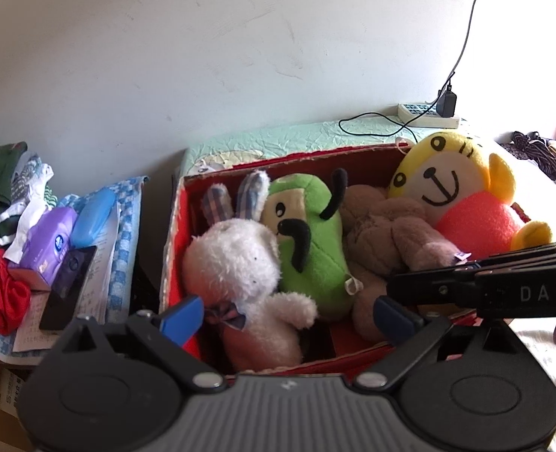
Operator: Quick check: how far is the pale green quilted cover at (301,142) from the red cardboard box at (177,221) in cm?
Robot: 42.5
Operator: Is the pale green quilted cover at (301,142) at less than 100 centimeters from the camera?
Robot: Yes
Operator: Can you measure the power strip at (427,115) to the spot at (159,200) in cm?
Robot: 73.2
